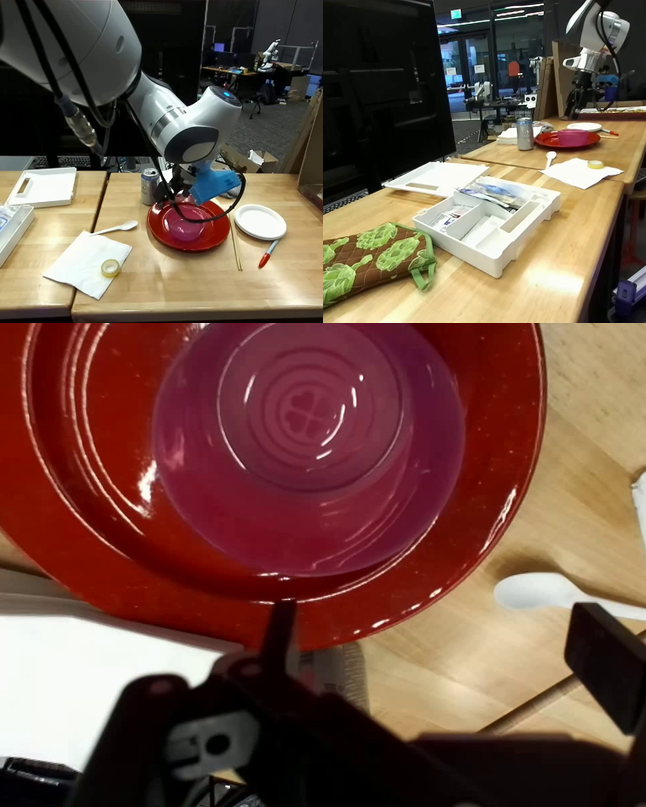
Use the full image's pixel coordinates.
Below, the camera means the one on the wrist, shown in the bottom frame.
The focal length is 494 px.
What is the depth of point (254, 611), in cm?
28.9
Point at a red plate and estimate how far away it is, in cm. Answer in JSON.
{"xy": [503, 423], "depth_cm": 21.0}
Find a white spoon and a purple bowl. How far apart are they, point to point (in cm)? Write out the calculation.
White spoon: pixel (538, 590), depth ≈ 30.0 cm
Purple bowl: pixel (308, 450), depth ≈ 23.3 cm
Difference across the image ≈ 15.2 cm
Depth difference = 30.0 − 23.3 = 6.7 cm
Total distance = √(difference across the image² + depth difference²) = √(15.2² + 6.7²) = 16.6 cm
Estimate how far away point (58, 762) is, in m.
0.36
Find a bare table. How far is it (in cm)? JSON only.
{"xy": [470, 659], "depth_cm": 35.5}
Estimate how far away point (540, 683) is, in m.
0.38
